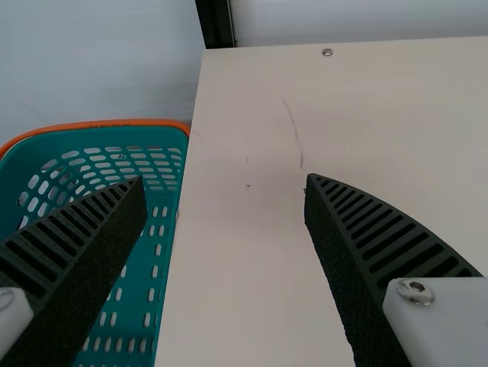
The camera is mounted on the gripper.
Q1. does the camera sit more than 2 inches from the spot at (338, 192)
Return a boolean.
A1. True

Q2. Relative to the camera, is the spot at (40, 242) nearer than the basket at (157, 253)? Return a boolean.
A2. True

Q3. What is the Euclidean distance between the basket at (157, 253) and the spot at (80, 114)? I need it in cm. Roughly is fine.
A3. They're about 34 centimeters apart.

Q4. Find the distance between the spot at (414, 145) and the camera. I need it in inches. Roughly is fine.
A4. 12 inches from the camera.

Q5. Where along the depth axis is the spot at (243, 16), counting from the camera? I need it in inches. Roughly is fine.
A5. 16 inches or so.

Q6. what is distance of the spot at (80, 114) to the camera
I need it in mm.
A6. That's 614 millimeters.

